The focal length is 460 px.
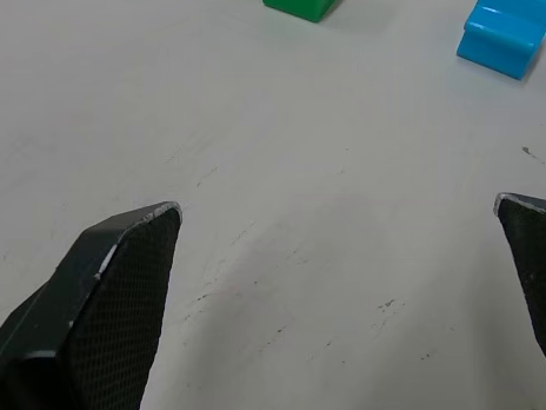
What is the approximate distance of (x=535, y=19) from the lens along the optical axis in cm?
17.2

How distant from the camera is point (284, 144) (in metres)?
0.166

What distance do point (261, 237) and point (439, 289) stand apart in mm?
55

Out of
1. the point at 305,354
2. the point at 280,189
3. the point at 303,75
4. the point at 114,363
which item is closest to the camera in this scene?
the point at 114,363

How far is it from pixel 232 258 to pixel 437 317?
62mm

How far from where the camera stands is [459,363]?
0.122 m

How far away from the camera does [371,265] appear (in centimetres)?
13.9

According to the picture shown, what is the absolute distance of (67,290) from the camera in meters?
0.065

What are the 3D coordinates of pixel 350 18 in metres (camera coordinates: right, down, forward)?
(0.036, -0.087, 0.208)

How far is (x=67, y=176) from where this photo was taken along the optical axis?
0.523 ft

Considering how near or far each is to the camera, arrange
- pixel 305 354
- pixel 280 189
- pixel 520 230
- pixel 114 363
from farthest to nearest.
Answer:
pixel 280 189 → pixel 305 354 → pixel 520 230 → pixel 114 363

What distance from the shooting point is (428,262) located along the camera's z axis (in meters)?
0.139

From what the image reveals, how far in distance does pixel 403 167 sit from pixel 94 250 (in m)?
0.116

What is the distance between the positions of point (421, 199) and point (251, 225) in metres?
0.057

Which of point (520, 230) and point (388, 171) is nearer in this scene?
point (520, 230)

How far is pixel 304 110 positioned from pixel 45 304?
13.0 centimetres

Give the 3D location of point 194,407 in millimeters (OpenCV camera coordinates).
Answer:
(-19, 50, 118)

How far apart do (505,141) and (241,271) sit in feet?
0.358

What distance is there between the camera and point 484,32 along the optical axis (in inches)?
6.96

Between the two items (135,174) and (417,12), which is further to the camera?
(417,12)

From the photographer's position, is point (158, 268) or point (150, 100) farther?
point (150, 100)

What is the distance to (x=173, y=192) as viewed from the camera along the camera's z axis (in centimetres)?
15.5

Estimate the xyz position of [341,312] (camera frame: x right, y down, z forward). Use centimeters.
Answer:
(2.0, 3.0, 13.2)
